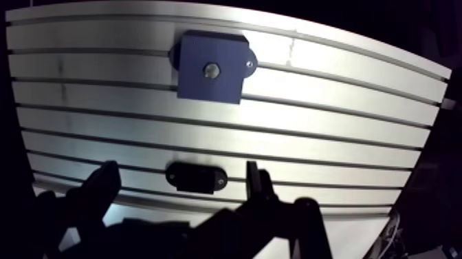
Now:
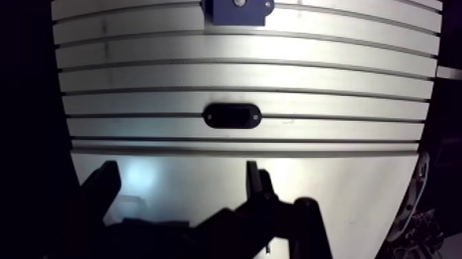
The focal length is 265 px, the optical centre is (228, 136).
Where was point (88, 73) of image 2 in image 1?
[46, 113]
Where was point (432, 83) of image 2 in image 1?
[419, 152]
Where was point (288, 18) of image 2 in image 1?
[272, 79]
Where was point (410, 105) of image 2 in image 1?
[391, 173]
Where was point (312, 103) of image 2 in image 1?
[284, 171]
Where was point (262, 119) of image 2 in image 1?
[229, 182]
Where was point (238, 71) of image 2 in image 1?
[206, 134]
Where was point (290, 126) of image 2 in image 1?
hidden
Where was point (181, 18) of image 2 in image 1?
[145, 70]
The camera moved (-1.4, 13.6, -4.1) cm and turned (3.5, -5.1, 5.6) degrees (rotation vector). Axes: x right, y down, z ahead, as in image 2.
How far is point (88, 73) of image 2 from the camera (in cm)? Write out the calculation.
Match in image 1: (46, 113)
Lens distortion: too large to triangulate
Depth ≈ 44.8 cm
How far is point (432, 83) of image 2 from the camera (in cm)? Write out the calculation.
Match in image 1: (419, 152)
Lens distortion: too large to triangulate
Depth ≈ 43.8 cm
